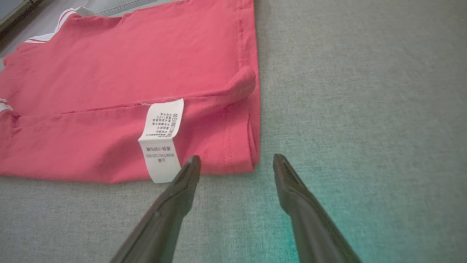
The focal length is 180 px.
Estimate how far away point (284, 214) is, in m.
0.111
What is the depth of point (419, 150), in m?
0.110
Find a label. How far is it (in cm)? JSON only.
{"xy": [164, 112], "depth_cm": 12.4}
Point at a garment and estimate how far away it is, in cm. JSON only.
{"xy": [86, 75], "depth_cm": 19.7}
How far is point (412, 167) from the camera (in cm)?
10.7
